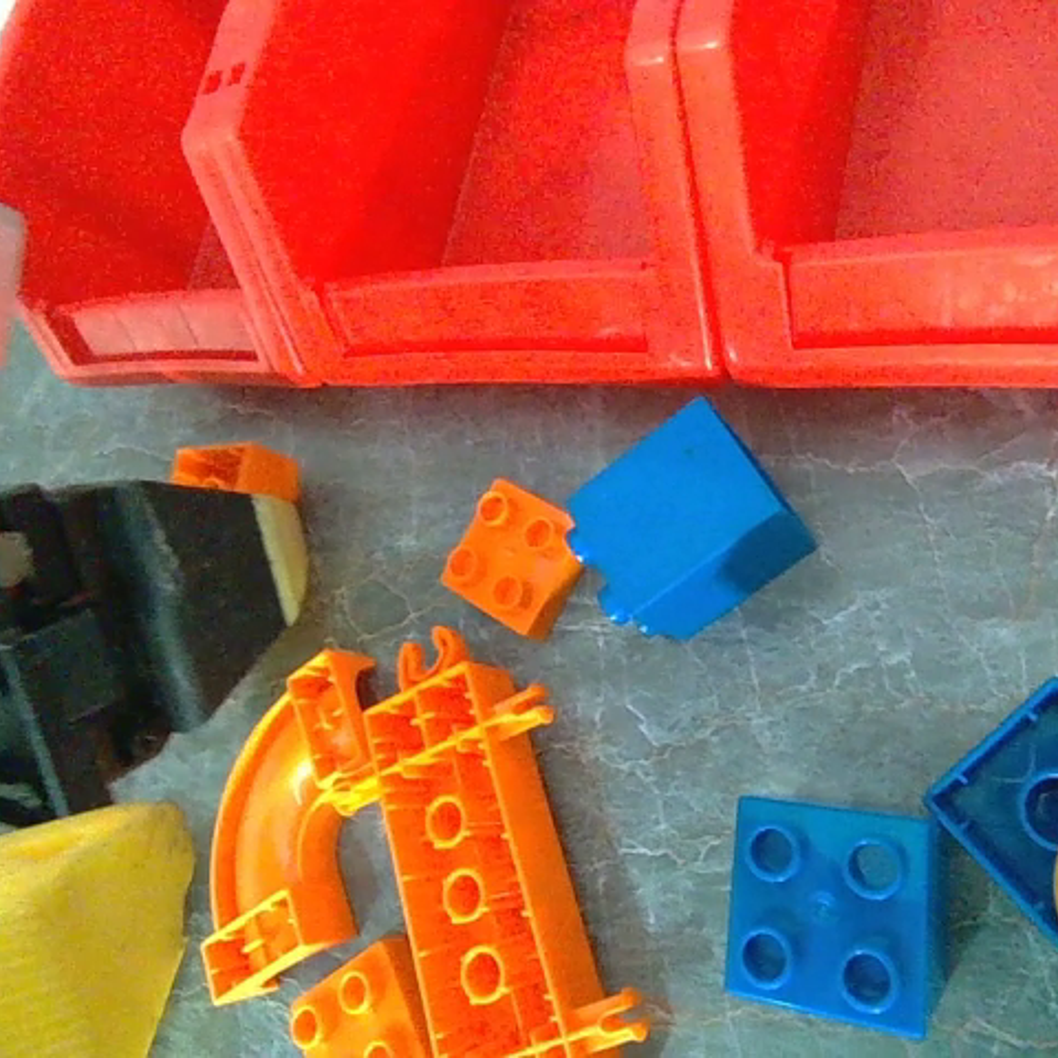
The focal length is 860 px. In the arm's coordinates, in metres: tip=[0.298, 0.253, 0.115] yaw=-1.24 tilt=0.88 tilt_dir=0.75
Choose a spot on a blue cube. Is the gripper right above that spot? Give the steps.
Blue cube: at (1052, 759)
Where the gripper would land: (782, 835)
Offset right in the image ≈ 0.042 m
Offset up in the image ≈ 0.012 m
Image right, in the arm's axes = (cos(yaw), sin(yaw)) = (cos(-1.24), sin(-1.24)) = (0.325, -0.946)
Image up, in the arm's axes = (-sin(yaw), cos(yaw)) = (0.946, 0.325)
Move = offset right × image right + offset up × image up = 0.042 × (0.325, -0.946) + 0.012 × (0.946, 0.325) = (0.025, -0.036) m
Goal = tip + move = (0.298, 0.253) + (0.025, -0.036) = (0.323, 0.217) m
Length of the move = √(0.025² + (-0.036)²) = 0.044 m
Lined up (within 0.02 m)? 0.044 ≥ 0.02, so no
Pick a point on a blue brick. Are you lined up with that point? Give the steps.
Blue brick: at (838, 924)
Where the gripper would land: (782, 835)
Offset right in the image ≈ 0.008 m
Offset up in the image ≈ -0.013 m
Image right, in the arm's axes = (cos(yaw), sin(yaw)) = (cos(-1.24), sin(-1.24)) = (0.325, -0.946)
Image up, in the arm's axes = (-sin(yaw), cos(yaw)) = (0.946, 0.325)
Move = offset right × image right + offset up × image up = 0.008 × (0.325, -0.946) + (-0.013) × (0.946, 0.325) = (-0.010, -0.012) m
Goal = tip + move = (0.298, 0.253) + (-0.010, -0.012) = (0.288, 0.241) m
Length of the move = √((-0.010)² + (-0.012)²) = 0.016 m
Lined up (within 0.02 m)? 0.016 < 0.02, so yes
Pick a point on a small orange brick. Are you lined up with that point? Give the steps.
Small orange brick: at (514, 567)
Where the gripper would land: (782, 835)
Offset right in the image ≈ -0.072 m
Offset up in the image ≈ 0.063 m
Image right, in the arm's axes = (cos(yaw), sin(yaw)) = (cos(-1.24), sin(-1.24)) = (0.325, -0.946)
Image up, in the arm's axes = (-sin(yaw), cos(yaw)) = (0.946, 0.325)
Move = offset right × image right + offset up × image up = -0.072 × (0.325, -0.946) + 0.063 × (0.946, 0.325) = (0.036, 0.089) m
Goal = tip + move = (0.298, 0.253) + (0.036, 0.089) = (0.334, 0.342) m
Length of the move = √(0.036² + 0.089²) = 0.096 m
Lined up (within 0.02 m)? 0.096 ≥ 0.02, so no
